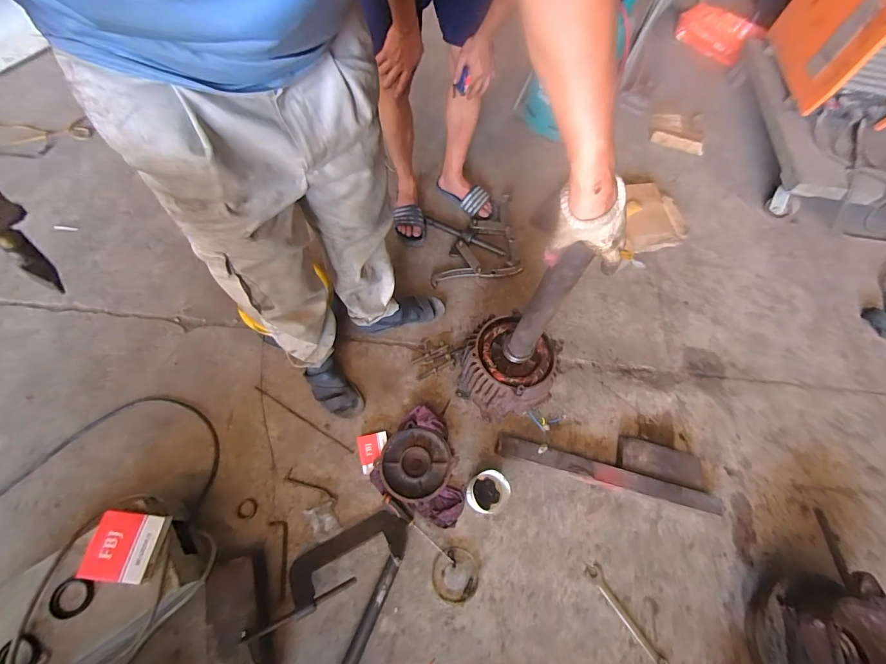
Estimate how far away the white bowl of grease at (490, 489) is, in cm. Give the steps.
Edges: (489, 469), (489, 515)
True size ≈ 11.7 cm
Size in the image = 515 − 469 = 46 px
Focal length ≈ 380 px
Depth = focal length × true size / size in the image = 380 × 11.7 / 46 = 96.7 cm
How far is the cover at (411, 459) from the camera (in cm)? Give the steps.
Edges: (379, 463), (451, 463)
True size ≈ 19.3 cm
Size in the image = 451 − 379 = 72 px
Depth = focal length × true size / size in the image = 380 × 19.3 / 72 = 101.9 cm
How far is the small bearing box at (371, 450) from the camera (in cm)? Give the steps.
Edges: (368, 434), (368, 475)
True size ≈ 11.3 cm
Size in the image = 475 − 434 = 41 px
Depth = focal length × true size / size in the image = 380 × 11.3 / 41 = 104.7 cm
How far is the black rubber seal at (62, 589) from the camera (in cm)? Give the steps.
Edges: (49, 598), (94, 598)
True size ≈ 8.3 cm
Size in the image = 94 − 49 = 45 px
Depth = focal length × true size / size in the image = 380 × 8.3 / 45 = 70.1 cm
